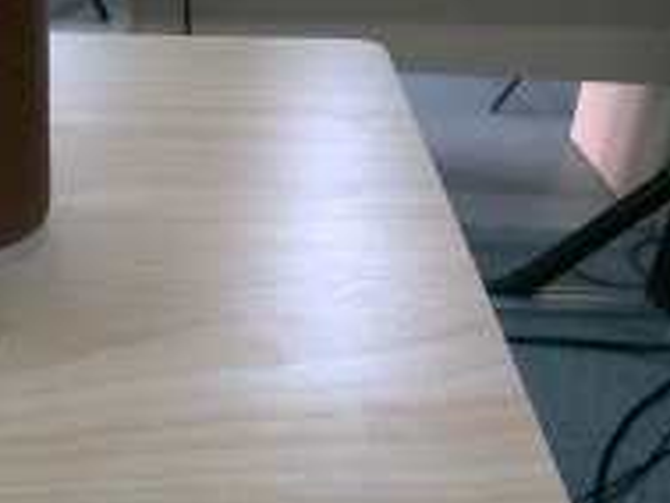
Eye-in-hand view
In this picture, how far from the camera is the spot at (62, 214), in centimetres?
29.0 cm.
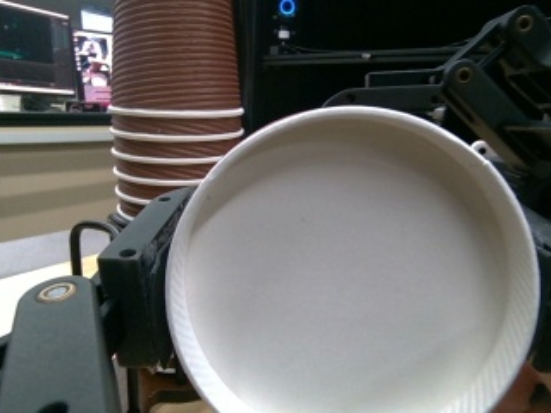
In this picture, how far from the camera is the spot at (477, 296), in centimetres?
7.9 cm.
